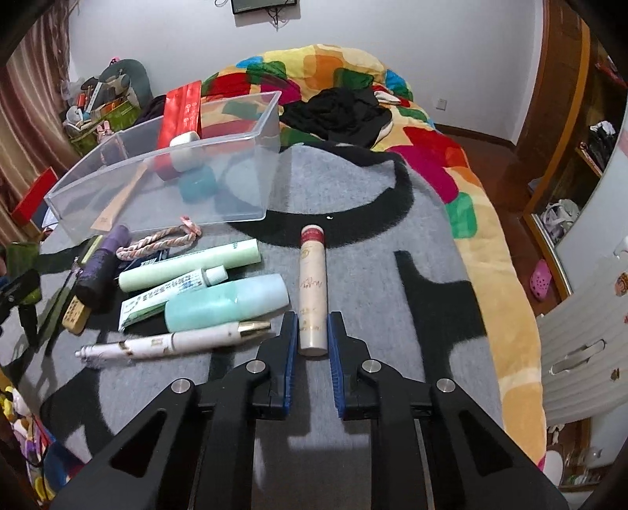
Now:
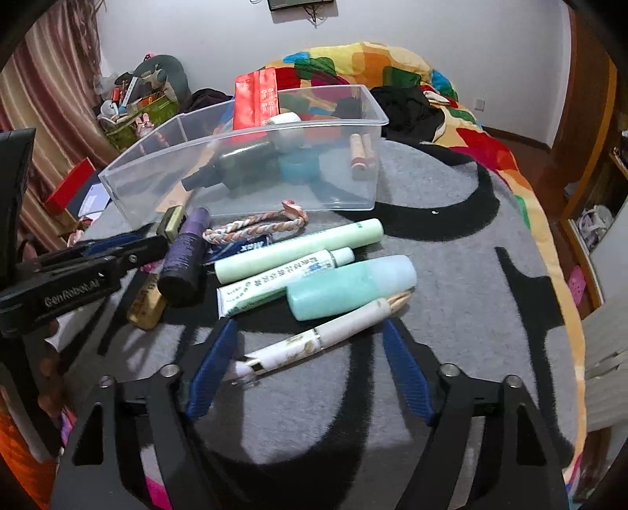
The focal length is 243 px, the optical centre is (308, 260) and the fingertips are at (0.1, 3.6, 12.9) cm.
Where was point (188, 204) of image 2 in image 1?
[117, 220]
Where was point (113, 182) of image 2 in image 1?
[56, 203]
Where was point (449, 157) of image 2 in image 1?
[363, 158]
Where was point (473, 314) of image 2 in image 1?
[352, 325]
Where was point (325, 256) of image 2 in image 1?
[197, 275]
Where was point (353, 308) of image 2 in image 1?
[215, 324]
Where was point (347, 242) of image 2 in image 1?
[222, 261]
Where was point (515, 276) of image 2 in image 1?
[416, 282]
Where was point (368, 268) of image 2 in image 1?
[235, 289]
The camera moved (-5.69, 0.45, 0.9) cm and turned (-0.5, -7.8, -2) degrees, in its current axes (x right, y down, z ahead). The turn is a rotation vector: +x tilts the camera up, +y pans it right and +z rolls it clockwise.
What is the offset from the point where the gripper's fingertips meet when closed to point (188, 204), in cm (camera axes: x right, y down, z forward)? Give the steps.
Same point in image 1: (117, 220)
Lens distortion: too large to triangulate
Depth ≈ 19.1 cm
Right of the camera ≈ -10.5 cm
Down from the camera ≈ -4.9 cm
From the fingertips = (right, down, depth) - fingertips = (-10.5, -4.9, 19.1) - (0.1, 3.6, 12.9) = (-10.6, -8.5, 6.2) cm
Between the fingers? no
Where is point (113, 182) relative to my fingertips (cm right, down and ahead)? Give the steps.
Same point in image 1: (56, 203)
Lens distortion: too large to triangulate
Depth ≈ 16.7 cm
Right of the camera ≈ -18.7 cm
Down from the camera ≈ -7.5 cm
From the fingertips = (right, down, depth) - fingertips = (-18.7, -7.5, 16.7) - (0.1, 3.6, 12.9) = (-18.8, -11.1, 3.8) cm
Between the fingers? no
